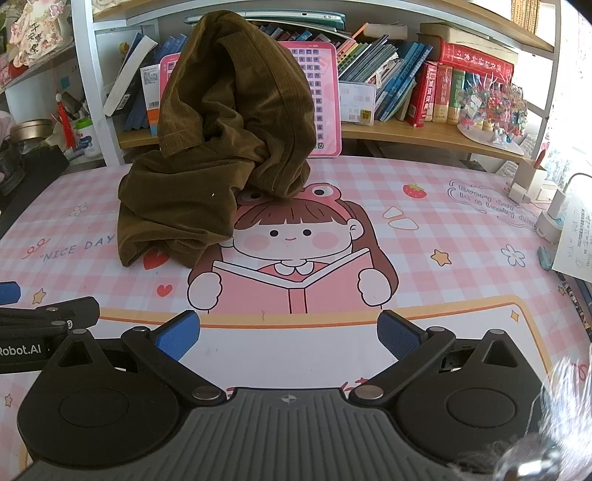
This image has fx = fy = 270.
(1) Which of pixel [490, 97] and pixel [259, 456] is the camera farther from?
Solution: pixel [490, 97]
(2) If I'm looking through this camera, how far away is pixel [516, 265]? Answer in inches. Leave out the unit.
Solution: 10.4
(3) How far back from the lens is pixel [332, 84]? Answer in inches. Leave out the unit.
Solution: 16.2
(4) How far apart are pixel [416, 288] and pixel [516, 265] in real space, point to point? Answer in inches. Leave out the unit.
Solution: 6.6
(5) Depth estimate for pixel [169, 184], please. Answer in inches. Leave out the unit.
Solution: 10.7
(6) What's the range from the camera to pixel [416, 288]? Answer in inches. Leave out the unit.
Solution: 9.9
